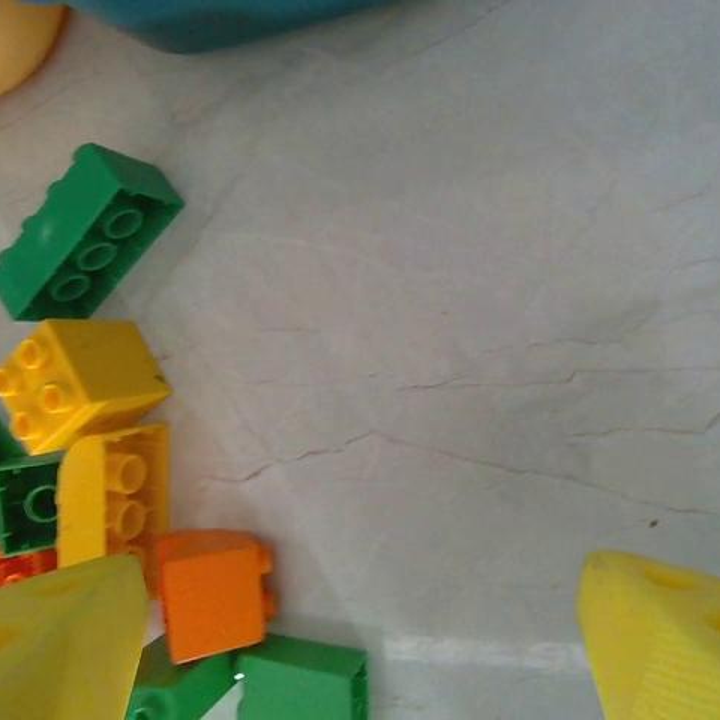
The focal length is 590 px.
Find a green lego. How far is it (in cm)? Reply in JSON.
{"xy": [108, 209], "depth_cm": 18.8}
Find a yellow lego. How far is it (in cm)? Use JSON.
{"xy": [81, 378], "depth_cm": 17.8}
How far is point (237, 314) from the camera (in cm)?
19.9
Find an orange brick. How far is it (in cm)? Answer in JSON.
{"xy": [218, 606], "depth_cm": 18.0}
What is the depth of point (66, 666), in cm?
6.9
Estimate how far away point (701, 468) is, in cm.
14.9
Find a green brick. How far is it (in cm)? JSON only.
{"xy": [171, 690], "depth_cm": 17.0}
